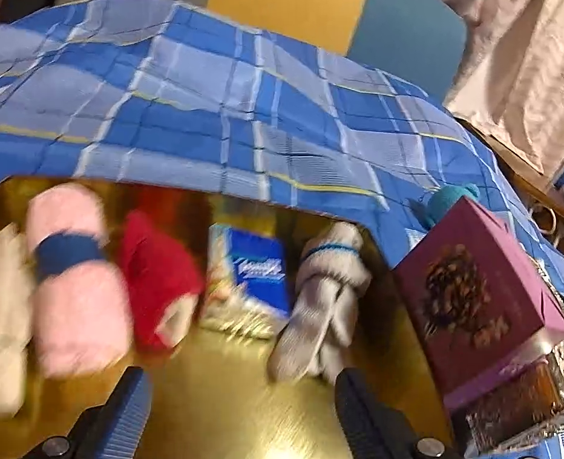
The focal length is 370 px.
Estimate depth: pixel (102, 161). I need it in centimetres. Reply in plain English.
31.2cm from the camera.

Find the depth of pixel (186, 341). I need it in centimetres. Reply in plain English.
21.5cm.

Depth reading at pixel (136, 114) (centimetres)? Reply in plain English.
I'd say 39.4cm.

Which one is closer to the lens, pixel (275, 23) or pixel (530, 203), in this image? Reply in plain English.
Pretty sure it's pixel (275, 23).

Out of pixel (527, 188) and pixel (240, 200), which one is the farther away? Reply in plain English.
It's pixel (527, 188).

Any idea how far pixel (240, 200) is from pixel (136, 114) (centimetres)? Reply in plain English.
22.1cm

